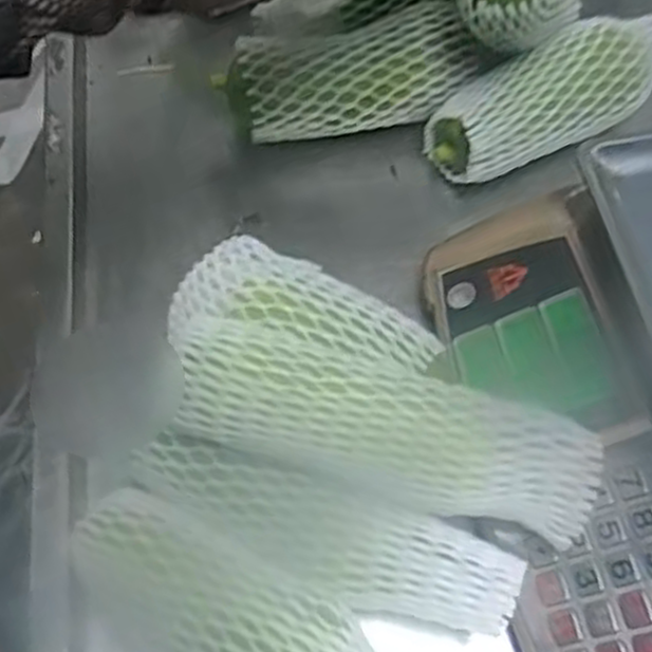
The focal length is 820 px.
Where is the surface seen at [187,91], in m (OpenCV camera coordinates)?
(-0.113, -0.192, 0.676)

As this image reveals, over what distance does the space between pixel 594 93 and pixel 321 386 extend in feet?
1.020

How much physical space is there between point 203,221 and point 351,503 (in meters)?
0.276

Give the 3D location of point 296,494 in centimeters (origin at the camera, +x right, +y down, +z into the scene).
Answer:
(-1.6, 9.3, 45.3)

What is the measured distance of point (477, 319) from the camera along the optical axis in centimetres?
52.6

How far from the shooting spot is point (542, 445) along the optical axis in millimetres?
418

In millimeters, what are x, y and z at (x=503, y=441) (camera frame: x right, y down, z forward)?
(92, 60, 422)

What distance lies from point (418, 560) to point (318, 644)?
6.8 centimetres

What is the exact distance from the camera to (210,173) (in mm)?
643

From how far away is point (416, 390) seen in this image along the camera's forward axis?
0.431m

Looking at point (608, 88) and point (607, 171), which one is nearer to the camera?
point (607, 171)

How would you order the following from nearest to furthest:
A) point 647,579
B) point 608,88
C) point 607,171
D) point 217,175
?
point 647,579 → point 607,171 → point 608,88 → point 217,175

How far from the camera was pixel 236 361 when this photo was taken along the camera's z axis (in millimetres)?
428

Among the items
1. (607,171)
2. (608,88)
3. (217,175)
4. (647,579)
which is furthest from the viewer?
(217,175)

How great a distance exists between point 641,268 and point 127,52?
1.516 ft

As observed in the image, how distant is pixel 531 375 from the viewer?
0.498 meters

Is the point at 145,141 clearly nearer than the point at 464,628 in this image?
No

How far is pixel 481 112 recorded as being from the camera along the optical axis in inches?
22.41

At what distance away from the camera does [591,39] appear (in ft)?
1.887

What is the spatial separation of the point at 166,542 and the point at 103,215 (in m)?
0.284

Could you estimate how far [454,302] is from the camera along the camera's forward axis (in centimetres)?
53.7

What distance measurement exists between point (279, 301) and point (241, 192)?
0.596ft

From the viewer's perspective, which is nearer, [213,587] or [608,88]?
[213,587]
